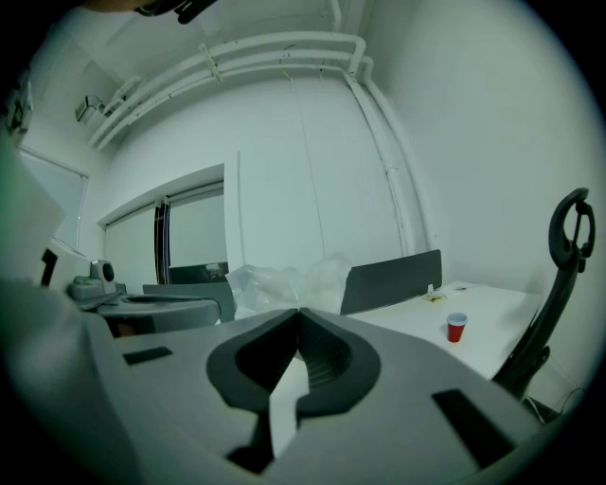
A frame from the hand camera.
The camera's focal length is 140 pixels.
Report the depth value at point (354, 154). (in m) Format: JSON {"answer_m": 0.869}
Report the point-to-point distance between point (312, 122) and point (354, 154). (in m) Format: JSON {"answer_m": 0.405}
quick q: point (189, 209) farther from cam than point (423, 282)? Format: JSON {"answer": true}
please estimate depth for point (300, 134)
(in m) Format: JSON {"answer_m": 0.884}
Report the depth value at point (365, 193). (in m) Format: JSON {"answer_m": 0.845}
Tell me the distance from the viewpoint to point (312, 122). (in m) Format: JSON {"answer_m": 0.895}
Based on this photo, what's the distance between point (300, 134) and point (398, 290) in m? Format: JSON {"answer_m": 1.183}
Point (398, 290) is less than 0.3m from camera, true? Format: JSON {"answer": false}
